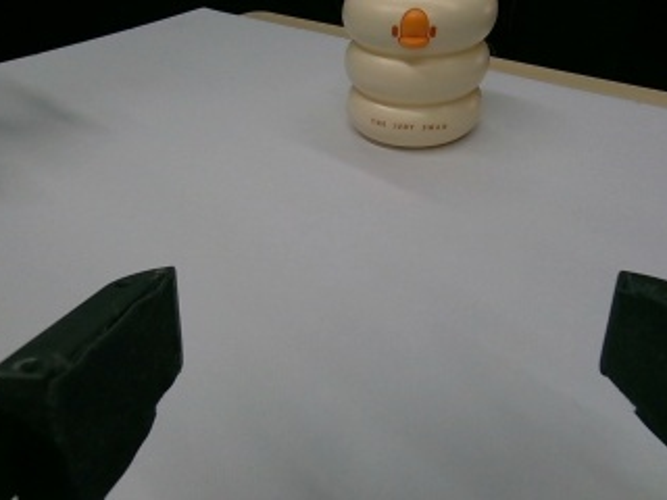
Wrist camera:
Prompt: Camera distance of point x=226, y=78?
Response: roughly 46.0 cm

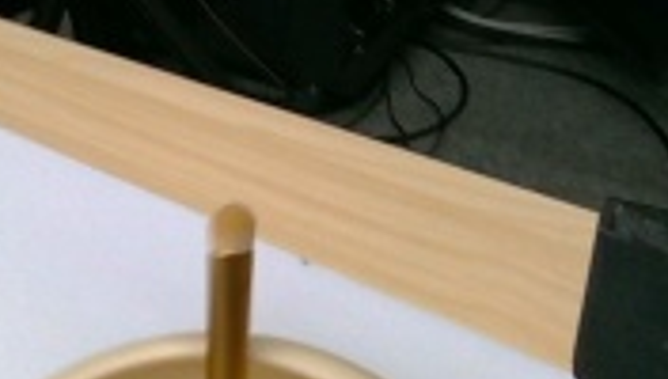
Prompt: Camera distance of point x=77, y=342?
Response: roughly 27.1 cm

